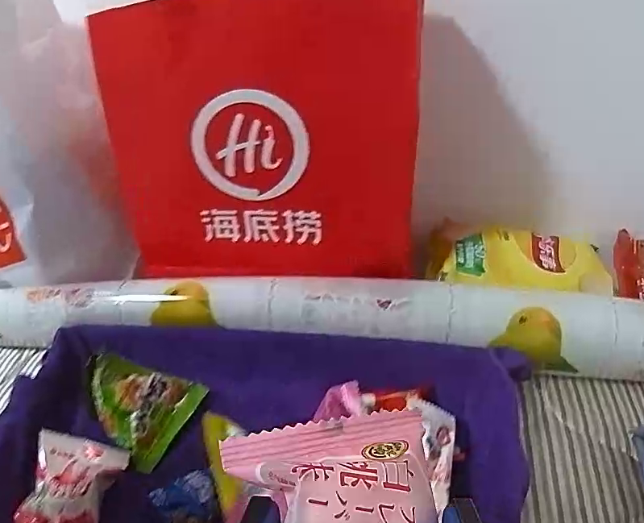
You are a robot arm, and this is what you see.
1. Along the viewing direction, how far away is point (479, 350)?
about 31.9 cm
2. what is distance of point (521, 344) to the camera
about 31.6 cm
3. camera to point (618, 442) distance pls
about 28.7 cm
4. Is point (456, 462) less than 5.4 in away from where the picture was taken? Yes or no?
no
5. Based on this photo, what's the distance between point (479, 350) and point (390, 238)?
about 10.5 cm
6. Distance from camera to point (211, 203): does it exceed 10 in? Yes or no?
yes
